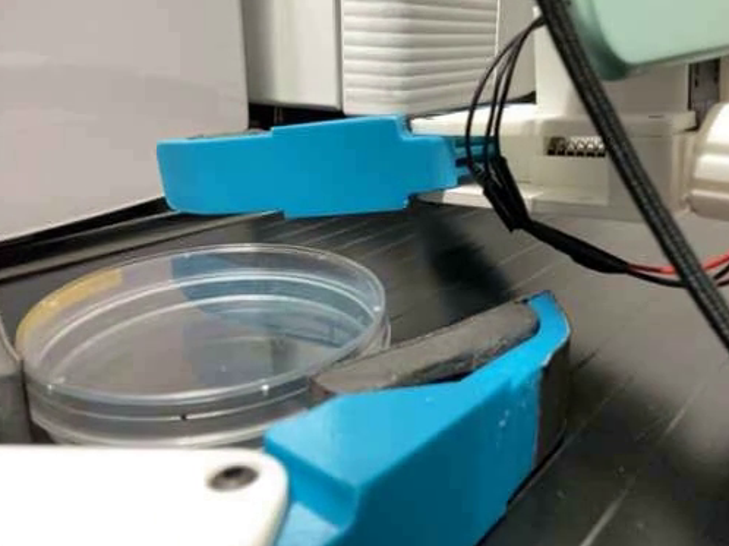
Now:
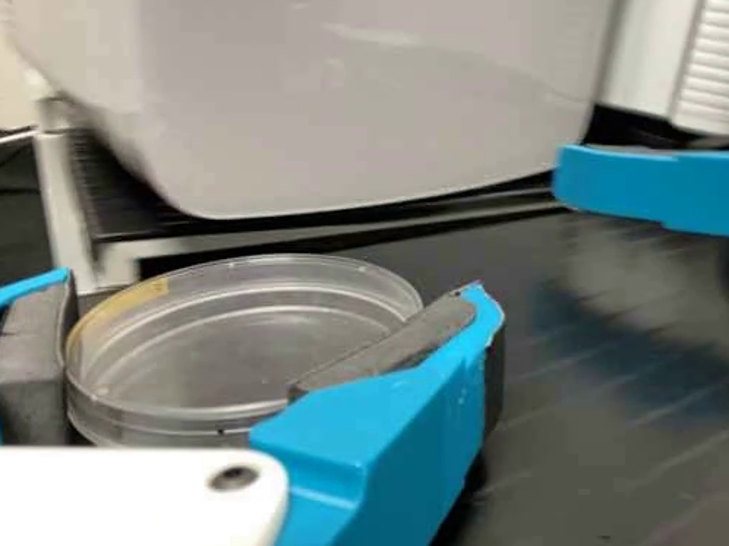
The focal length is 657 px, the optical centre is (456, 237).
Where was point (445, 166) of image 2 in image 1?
[52, 206]
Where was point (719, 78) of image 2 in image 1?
[373, 66]
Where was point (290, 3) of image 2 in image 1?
out of view
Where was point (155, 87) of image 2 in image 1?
out of view
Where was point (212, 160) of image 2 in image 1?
out of view
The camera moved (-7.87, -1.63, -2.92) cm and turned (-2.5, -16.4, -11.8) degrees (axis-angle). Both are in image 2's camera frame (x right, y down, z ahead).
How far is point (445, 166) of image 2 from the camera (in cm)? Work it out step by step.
In image 1: (52, 206)
Lens distortion: small
With the camera's turn undone = (52, 206) rotated by (2.5, 16.4, 11.8) degrees = (291, 127)
Disparity in x = 291 − 445 = -154 px
Pixels from centre = 291 − 456 = -165 px
Depth = (focal length × move right − pixels from centre × move ahead) / disparity = (657 × (-7.87) − (-165) × (-2.92)) / (-154) = (-5170.59 − 481.8) / (-154) = -5652.39 / (-154) = 36.7 cm
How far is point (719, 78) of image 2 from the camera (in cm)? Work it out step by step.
In image 1: (373, 66)
Lens distortion: small
With the camera's turn undone = (373, 66) rotated by (2.5, 16.4, 11.8) degrees = (602, 39)
Disparity in x = 602 − 719 = -117 px
Pixels from centre = 602 − 456 = 146 px
Depth = (focal length × move right − pixels from centre × move ahead) / disparity = (657 × (-7.87) − 146 × (-2.92)) / (-117) = (-5170.59 − (-426.32)) / (-117) = -4744.27 / (-117) = 40.5 cm
